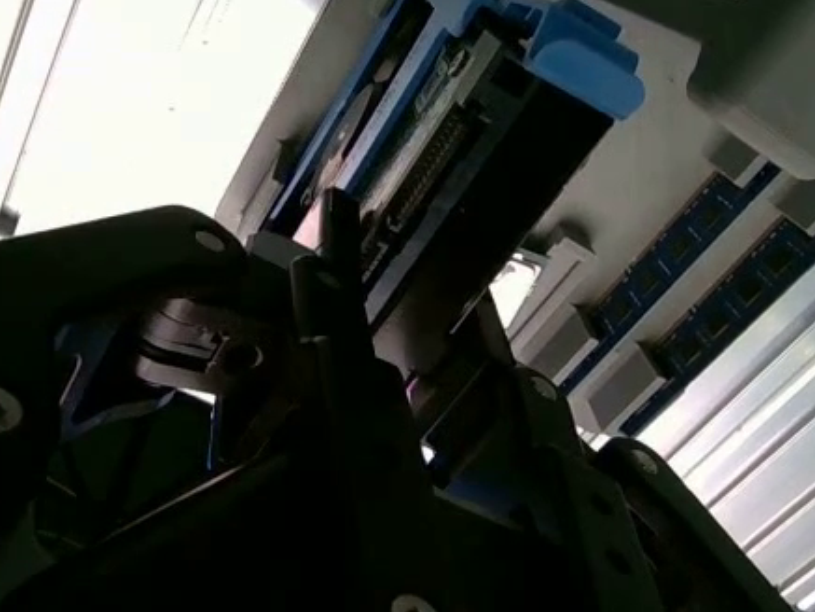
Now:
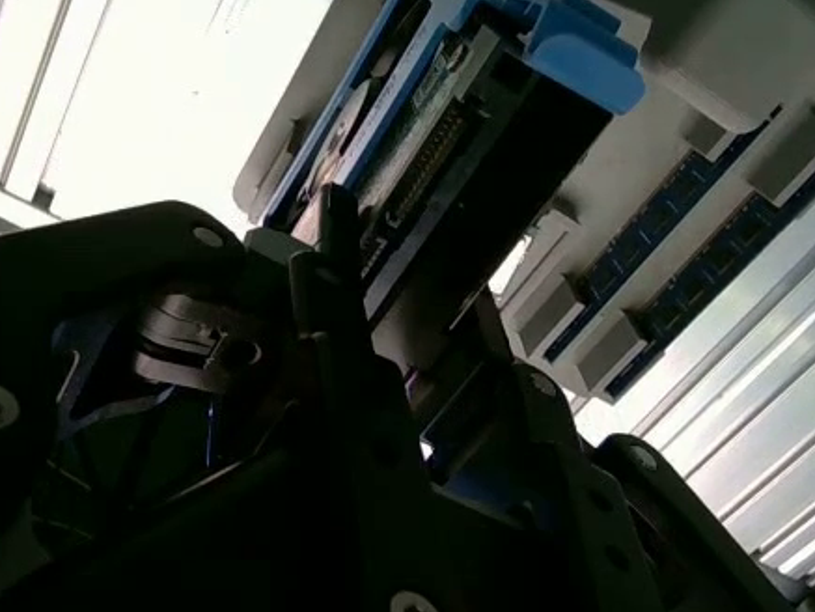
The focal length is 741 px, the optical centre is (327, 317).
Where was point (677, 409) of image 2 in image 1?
[697, 440]
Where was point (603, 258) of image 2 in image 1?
[618, 288]
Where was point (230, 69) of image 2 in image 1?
[210, 84]
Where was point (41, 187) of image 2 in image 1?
[5, 211]
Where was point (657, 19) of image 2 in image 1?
[711, 44]
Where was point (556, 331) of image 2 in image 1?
[568, 368]
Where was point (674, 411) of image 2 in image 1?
[693, 441]
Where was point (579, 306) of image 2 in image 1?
[592, 342]
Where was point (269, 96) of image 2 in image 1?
[253, 112]
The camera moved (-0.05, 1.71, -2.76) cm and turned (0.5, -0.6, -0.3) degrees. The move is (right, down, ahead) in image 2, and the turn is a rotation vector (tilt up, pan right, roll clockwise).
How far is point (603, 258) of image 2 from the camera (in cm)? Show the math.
In image 1: (618, 288)
Lens distortion: small
Corrected for the turn = (618, 288) rotated by (-0.5, 0.6, 0.3) degrees = (627, 296)
Disparity in y = 296 − 258 = 38 px
Pixels from centre = 296 − 317 = -21 px
Depth = (focal length × move down − pixels from centre × move ahead) ÷ disparity = (741 × 1.71 − (-21) × (-2.76)) ÷ 38 = (1267.11 − 57.96) ÷ 38 = 1209.15 ÷ 38 = 31.8 cm
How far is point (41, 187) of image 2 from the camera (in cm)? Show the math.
In image 1: (5, 211)
Lens distortion: small
Corrected for the turn = (5, 211) rotated by (-0.5, 0.6, 0.3) degrees = (15, 216)
Disparity in y = 216 − 187 = 29 px
Pixels from centre = 216 − 317 = -101 px
Depth = (focal length × move down − pixels from centre × move ahead) ÷ disparity = (741 × 1.71 − (-101) × (-2.76)) ÷ 29 = (1267.11 − 278.76) ÷ 29 = 988.35 ÷ 29 = 34.1 cm
